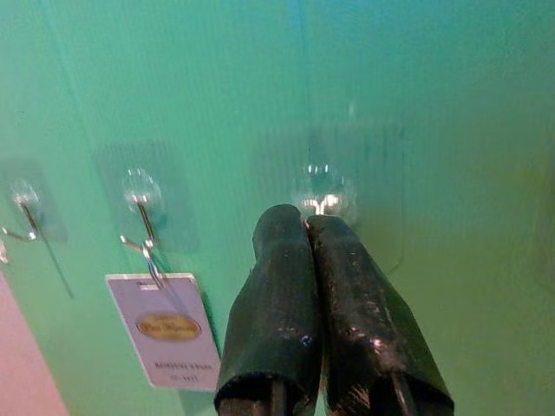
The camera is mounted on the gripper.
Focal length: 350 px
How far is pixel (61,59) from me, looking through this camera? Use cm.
The camera is 15.7 cm from pixel (61,59).
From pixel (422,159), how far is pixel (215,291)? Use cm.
11.8 cm or so.
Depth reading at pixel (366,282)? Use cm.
Approximately 6.6 cm.
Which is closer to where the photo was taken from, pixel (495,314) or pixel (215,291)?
Pixel (495,314) sits closer.
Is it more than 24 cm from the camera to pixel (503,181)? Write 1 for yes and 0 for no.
0
